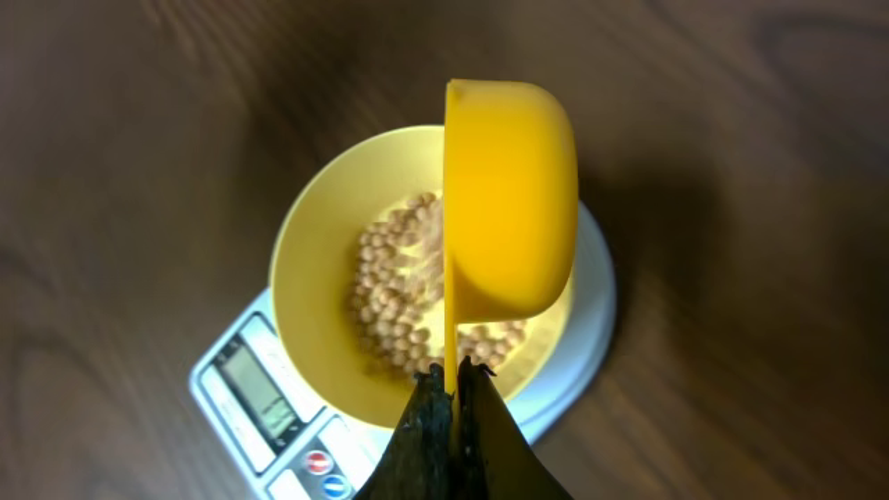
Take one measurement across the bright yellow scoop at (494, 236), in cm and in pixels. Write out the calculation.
True size ≈ 2.8 cm
Opposite edges: (445, 236), (574, 236)
Size in pixels = 574 - 445 = 129 px
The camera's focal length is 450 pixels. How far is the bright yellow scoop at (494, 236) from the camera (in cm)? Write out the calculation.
Depth = focal length × true size / size in pixels = 450 × 2.8 / 129 = 9.8 cm
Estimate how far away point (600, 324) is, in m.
0.198
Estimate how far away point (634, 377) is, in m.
0.221
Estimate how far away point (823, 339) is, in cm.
20.9
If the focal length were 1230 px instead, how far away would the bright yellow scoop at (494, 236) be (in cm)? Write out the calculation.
Depth = focal length × true size / size in pixels = 1230 × 2.8 / 129 = 26.7 cm
